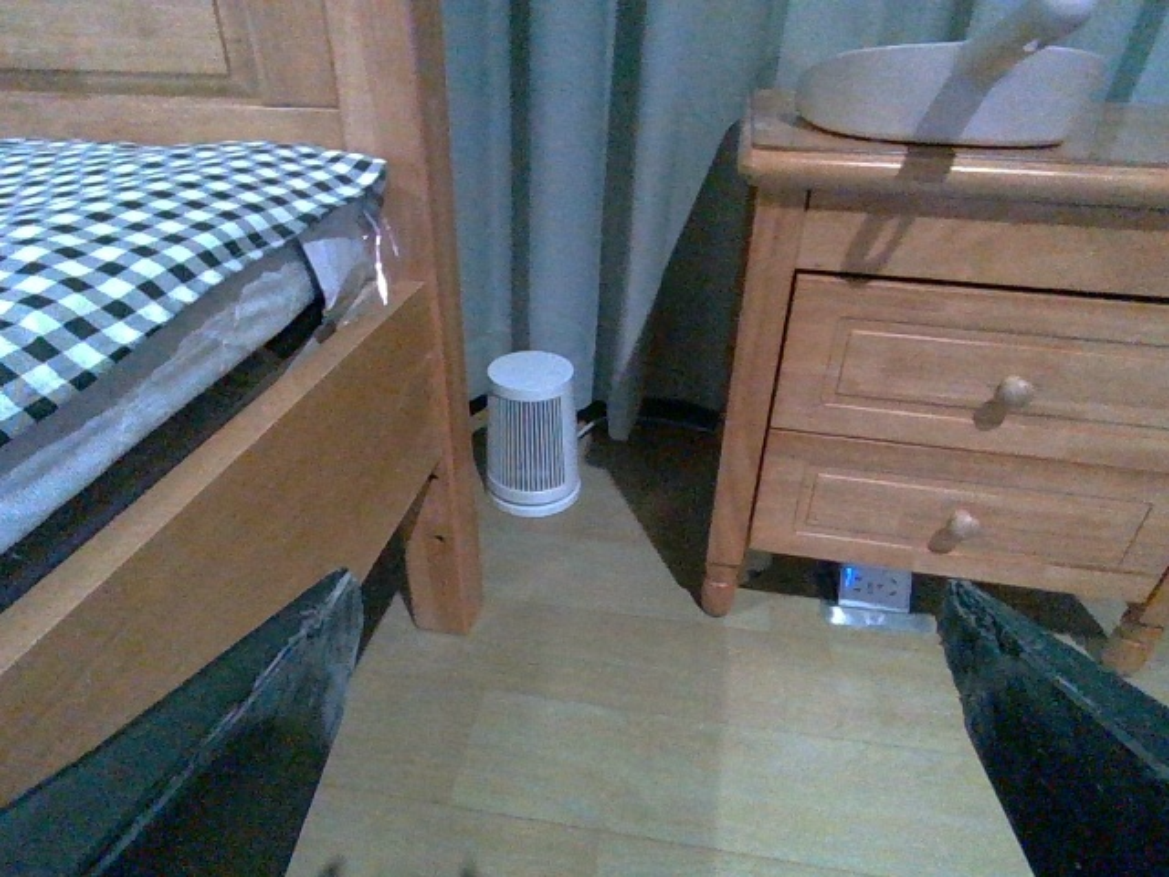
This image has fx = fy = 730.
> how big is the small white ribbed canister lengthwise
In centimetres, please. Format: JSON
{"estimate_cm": 21.8}
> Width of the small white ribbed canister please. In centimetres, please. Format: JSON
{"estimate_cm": 11.3}
